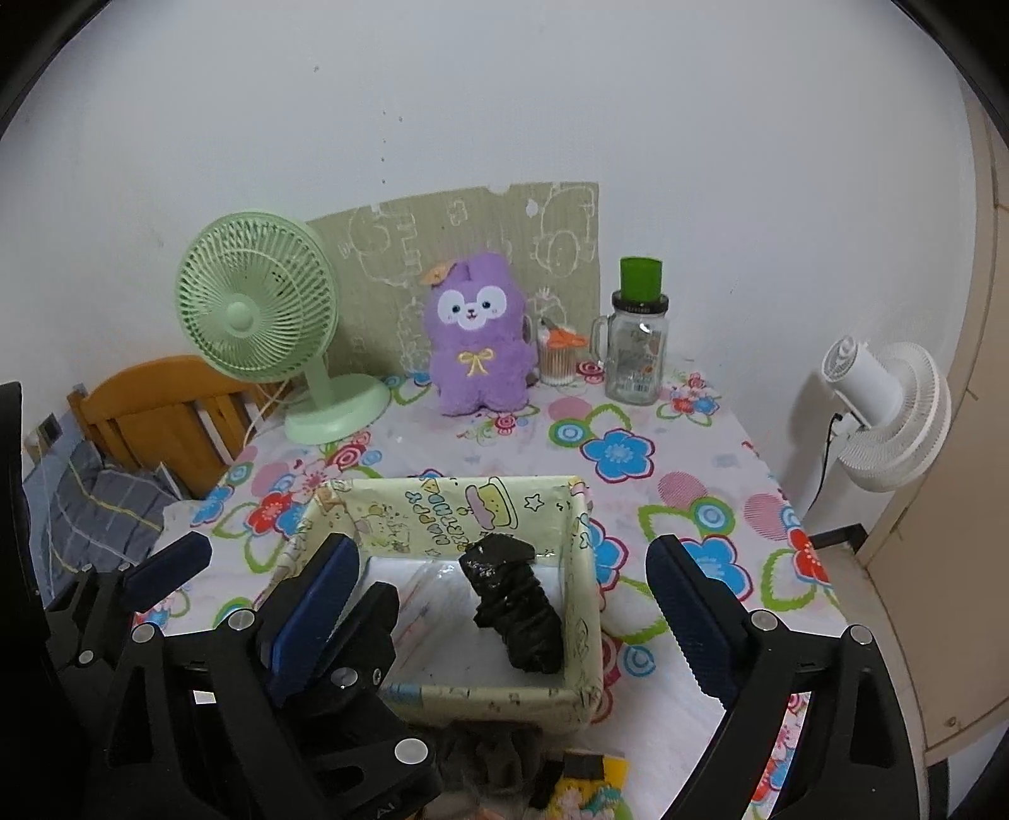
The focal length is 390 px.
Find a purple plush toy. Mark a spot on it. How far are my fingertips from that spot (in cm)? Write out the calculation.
Where the fingertips would meet: pixel (504, 539), depth ≈ 12.9 cm
Purple plush toy: pixel (481, 360), depth ≈ 47.6 cm
Ahead = object depth − fingertip depth = 47.6 − 12.9 = 34.7 cm
Right of the fingertips ≈ -2.6 cm
Down from the fingertips ≈ -12.5 cm
Straight-line distance = √(ahead² + right² + down²) = √(34.7² + (-2.6)² + (-12.5)²) = 37.0 cm
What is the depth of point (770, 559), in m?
0.275
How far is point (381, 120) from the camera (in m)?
0.395
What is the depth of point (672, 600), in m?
0.093
